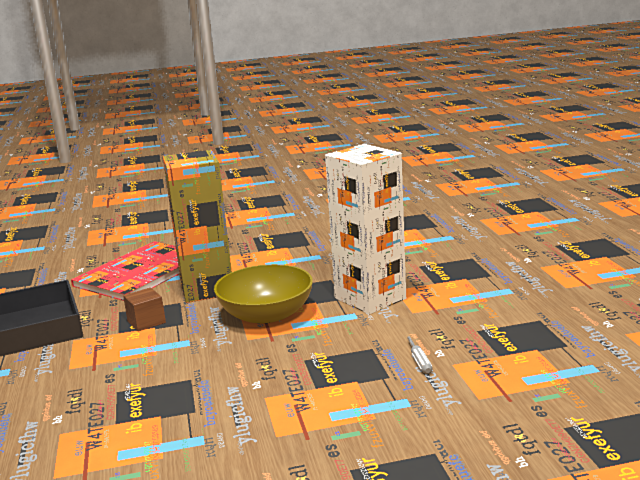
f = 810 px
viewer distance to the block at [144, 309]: 109.2 cm
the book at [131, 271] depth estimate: 126.8 cm
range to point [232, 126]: 224.3 cm
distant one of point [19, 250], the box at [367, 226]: Point [19, 250]
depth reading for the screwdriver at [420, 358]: 95.2 cm
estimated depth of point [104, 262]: 134.5 cm
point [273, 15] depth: 340.1 cm
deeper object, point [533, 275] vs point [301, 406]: Point [533, 275]
